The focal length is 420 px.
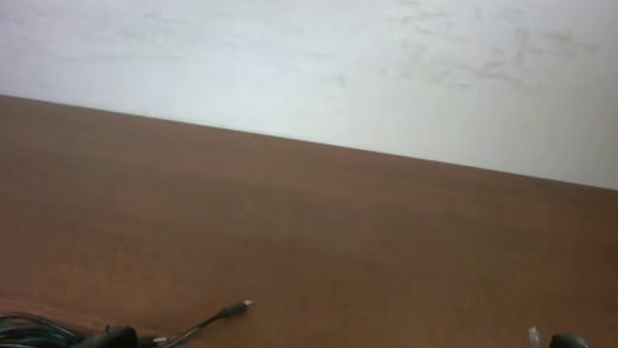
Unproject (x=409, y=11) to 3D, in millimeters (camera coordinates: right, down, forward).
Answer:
(129, -207, 540)

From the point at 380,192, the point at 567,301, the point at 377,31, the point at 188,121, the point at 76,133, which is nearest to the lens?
the point at 567,301

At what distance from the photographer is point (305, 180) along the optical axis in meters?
0.530

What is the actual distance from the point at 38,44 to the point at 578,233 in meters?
0.785

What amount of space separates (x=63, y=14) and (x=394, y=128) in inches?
19.64

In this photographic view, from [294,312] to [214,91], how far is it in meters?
0.407

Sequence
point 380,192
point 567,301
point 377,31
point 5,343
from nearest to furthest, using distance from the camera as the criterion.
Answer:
point 5,343 < point 567,301 < point 380,192 < point 377,31

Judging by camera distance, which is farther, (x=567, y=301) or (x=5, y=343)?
(x=567, y=301)

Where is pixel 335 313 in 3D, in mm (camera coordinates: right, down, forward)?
(21, 111, 331)

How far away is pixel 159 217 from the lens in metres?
0.438

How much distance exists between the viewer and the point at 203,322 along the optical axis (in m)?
0.314

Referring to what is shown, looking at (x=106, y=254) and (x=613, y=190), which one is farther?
(x=613, y=190)

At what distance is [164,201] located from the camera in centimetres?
46.7

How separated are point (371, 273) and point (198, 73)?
1.344ft

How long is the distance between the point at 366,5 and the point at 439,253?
1.084ft

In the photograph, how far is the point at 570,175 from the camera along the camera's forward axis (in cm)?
58.1

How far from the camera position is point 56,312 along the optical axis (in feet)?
1.050

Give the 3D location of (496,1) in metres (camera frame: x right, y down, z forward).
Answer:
(0.233, -0.213, 0.514)

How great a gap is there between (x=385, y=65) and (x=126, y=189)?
0.358 metres

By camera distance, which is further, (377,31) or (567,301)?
(377,31)

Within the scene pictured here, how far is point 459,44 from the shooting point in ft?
1.781

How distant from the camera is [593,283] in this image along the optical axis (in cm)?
38.2

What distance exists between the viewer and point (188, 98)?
655 mm
